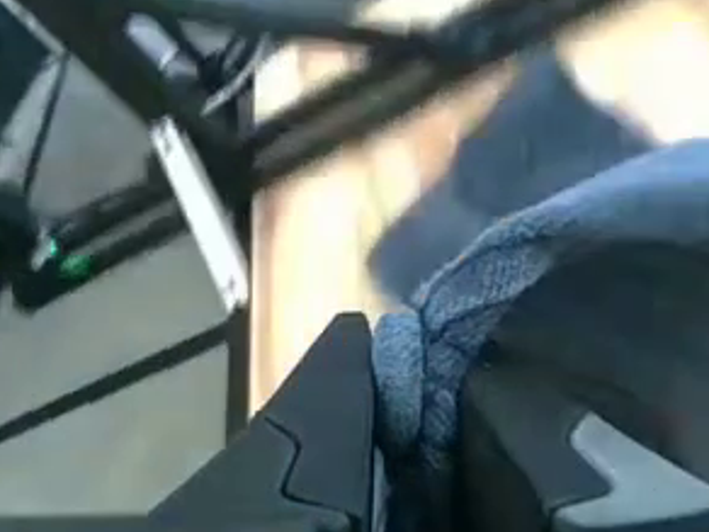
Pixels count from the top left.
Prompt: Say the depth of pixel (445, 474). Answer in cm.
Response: roughly 9.1 centimetres

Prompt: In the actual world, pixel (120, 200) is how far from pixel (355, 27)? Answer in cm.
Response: roughly 32.5 centimetres

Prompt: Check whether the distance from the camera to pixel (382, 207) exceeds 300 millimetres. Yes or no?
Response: yes

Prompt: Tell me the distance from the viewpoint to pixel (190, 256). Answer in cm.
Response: roughly 70.1 centimetres

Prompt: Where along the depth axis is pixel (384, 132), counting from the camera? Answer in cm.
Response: roughly 64.8 centimetres

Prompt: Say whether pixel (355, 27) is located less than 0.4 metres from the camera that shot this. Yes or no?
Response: no

